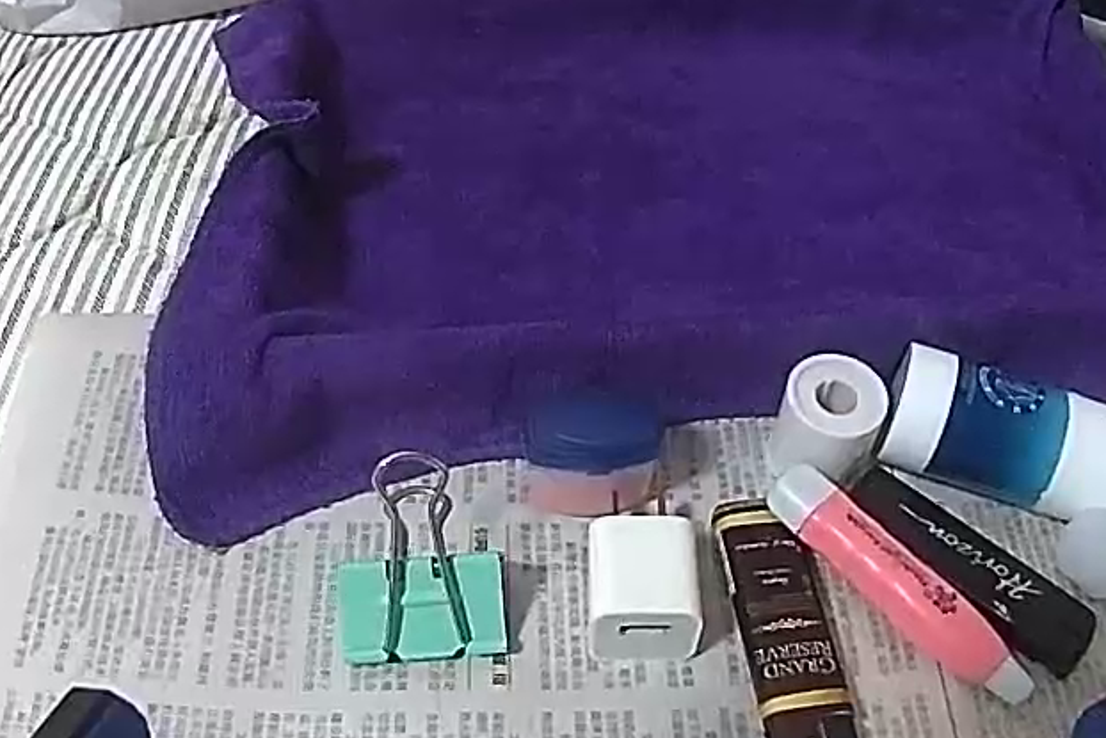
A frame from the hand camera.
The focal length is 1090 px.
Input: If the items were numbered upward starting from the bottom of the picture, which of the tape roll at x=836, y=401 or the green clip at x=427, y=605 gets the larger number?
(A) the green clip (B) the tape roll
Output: (B)
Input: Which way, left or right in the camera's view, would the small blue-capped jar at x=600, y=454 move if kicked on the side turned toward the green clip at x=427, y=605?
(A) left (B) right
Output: (B)
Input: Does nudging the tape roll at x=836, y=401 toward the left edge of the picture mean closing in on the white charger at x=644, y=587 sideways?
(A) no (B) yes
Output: (B)
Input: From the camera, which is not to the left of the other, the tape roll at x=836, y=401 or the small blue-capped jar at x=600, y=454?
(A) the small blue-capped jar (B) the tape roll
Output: (B)
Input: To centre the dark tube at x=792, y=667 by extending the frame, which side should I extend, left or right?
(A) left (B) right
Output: (B)
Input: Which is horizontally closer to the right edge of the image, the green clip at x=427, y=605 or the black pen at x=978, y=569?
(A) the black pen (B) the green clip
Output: (A)
